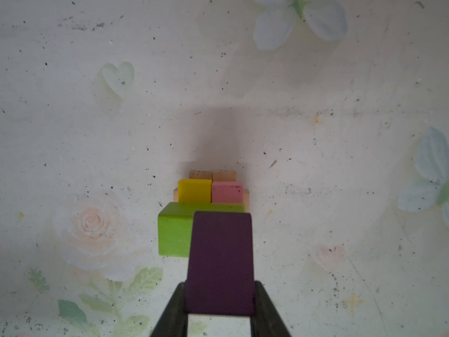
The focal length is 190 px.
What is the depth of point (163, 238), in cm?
13.4
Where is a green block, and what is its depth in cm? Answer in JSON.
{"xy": [176, 218], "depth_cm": 13.1}
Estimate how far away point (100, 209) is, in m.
0.228
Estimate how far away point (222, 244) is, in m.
0.090
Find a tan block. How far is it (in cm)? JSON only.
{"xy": [220, 174], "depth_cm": 20.2}
